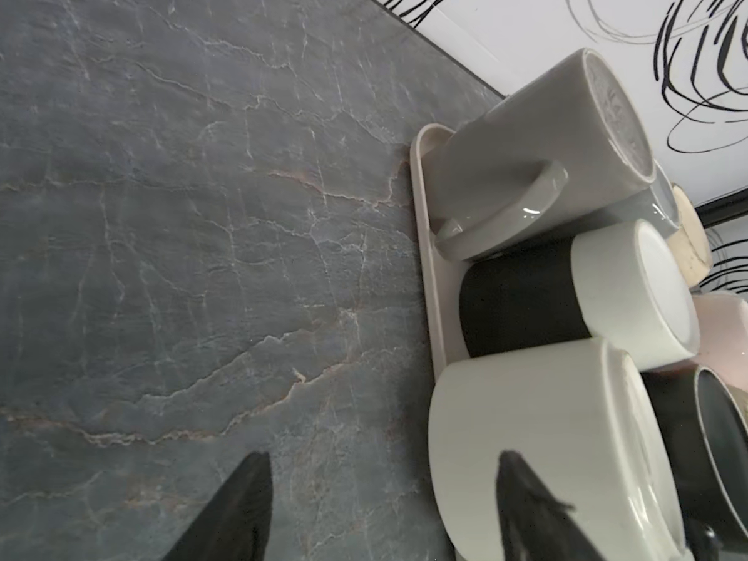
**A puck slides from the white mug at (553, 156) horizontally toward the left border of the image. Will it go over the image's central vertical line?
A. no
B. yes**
B

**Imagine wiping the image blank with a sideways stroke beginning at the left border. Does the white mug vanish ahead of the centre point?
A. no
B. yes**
A

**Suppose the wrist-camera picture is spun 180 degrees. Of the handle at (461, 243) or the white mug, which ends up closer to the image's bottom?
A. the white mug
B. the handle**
A

